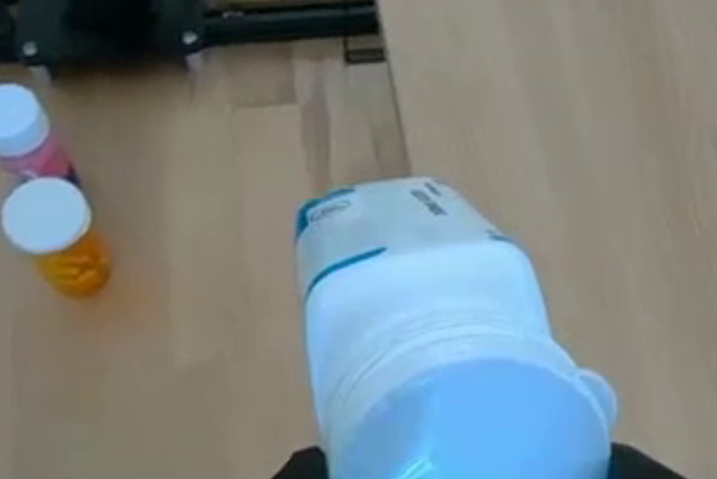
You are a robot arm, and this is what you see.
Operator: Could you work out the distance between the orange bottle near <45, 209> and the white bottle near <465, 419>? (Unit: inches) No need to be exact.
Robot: 15 in
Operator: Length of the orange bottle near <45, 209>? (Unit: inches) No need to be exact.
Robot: 3 in
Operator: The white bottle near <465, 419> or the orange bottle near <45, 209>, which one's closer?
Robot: the white bottle
